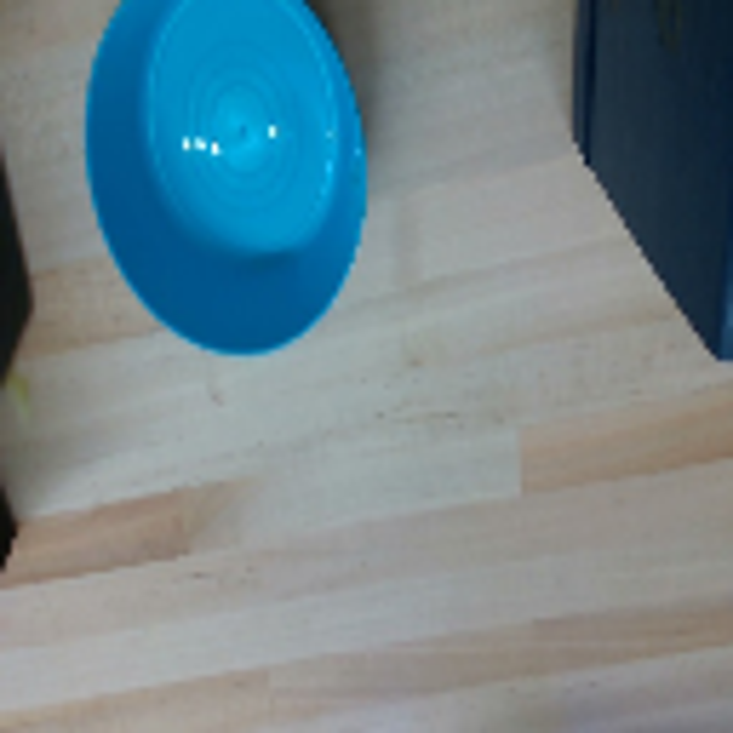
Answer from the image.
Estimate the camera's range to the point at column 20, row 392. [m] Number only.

0.371

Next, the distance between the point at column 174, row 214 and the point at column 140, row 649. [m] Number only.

0.208

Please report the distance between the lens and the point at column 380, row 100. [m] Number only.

0.323

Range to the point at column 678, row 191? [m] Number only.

0.228

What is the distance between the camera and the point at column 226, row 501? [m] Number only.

0.394

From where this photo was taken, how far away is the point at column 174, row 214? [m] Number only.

0.338

